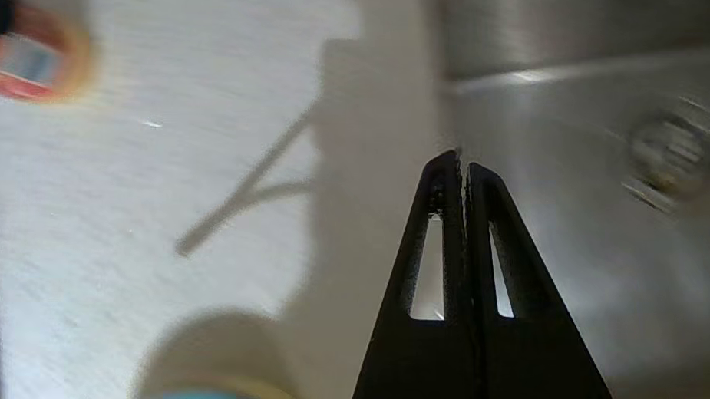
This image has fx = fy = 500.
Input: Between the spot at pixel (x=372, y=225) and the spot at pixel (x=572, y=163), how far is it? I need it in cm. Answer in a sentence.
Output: The straight-line distance between the spot at pixel (x=572, y=163) and the spot at pixel (x=372, y=225) is 13.4 cm.
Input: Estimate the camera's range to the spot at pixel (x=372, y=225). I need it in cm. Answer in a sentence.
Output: The estimated depth of the spot at pixel (x=372, y=225) from the camera is 31.1 cm.
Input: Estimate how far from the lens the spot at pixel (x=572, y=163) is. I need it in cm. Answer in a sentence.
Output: The spot at pixel (x=572, y=163) is at a depth of 30.6 cm.
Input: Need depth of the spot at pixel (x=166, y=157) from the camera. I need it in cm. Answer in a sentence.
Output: The distance from the camera to the spot at pixel (x=166, y=157) is 32.5 cm.
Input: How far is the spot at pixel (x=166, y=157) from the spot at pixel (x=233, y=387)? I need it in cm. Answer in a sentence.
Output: Going straight from the spot at pixel (x=166, y=157) to the spot at pixel (x=233, y=387) covers 14.6 cm.
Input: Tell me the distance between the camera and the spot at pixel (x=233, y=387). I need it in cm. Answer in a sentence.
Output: The z-distance from the camera to the spot at pixel (x=233, y=387) is 30.7 cm.
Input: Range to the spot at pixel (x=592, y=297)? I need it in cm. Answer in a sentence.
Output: The distance from the camera to the spot at pixel (x=592, y=297) is 29.8 cm.
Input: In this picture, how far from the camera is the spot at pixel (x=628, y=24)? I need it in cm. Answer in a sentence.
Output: The camera sees the spot at pixel (x=628, y=24) at a depth of 31.2 cm.
